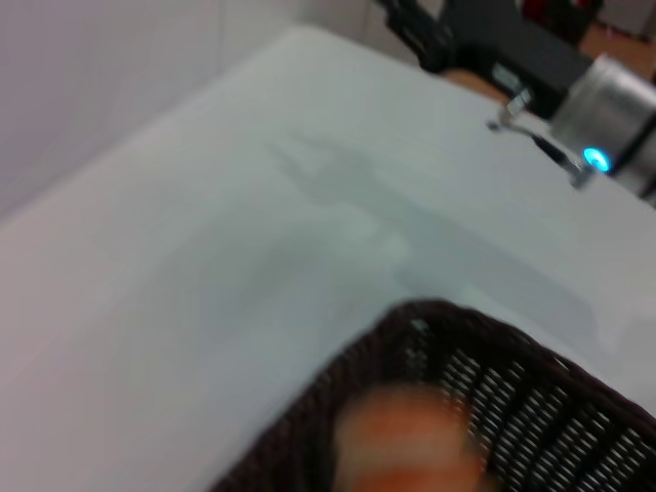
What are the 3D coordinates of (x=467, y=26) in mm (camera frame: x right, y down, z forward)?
(86, -131, 371)

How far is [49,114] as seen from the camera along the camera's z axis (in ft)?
1.593

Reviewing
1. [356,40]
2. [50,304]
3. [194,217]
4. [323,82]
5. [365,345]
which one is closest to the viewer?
[365,345]

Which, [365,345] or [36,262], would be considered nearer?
[365,345]

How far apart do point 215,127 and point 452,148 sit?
0.242 m

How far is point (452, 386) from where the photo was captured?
0.401 m

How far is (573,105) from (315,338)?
225mm

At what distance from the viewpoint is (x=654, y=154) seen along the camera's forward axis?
1.090 ft

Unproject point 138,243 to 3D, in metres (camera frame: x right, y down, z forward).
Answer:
(-0.141, -0.004, 0.486)

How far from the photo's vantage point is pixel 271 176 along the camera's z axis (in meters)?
0.570

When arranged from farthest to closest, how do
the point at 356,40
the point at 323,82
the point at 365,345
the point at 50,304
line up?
1. the point at 356,40
2. the point at 323,82
3. the point at 50,304
4. the point at 365,345

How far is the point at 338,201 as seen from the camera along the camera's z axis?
21.99 inches

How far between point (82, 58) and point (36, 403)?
0.268 metres

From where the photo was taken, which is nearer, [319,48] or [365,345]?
[365,345]

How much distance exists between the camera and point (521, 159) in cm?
65.0

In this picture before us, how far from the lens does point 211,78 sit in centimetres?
66.5

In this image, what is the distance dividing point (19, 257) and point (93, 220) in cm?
6.2

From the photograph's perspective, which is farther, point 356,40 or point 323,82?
point 356,40

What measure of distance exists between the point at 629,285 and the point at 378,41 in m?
0.544

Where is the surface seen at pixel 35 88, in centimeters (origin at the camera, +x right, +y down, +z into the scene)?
(-21.0, -11.8, 46.4)

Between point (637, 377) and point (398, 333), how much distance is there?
0.694ft

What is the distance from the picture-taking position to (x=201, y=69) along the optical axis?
0.644 meters

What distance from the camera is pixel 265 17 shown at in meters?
0.718
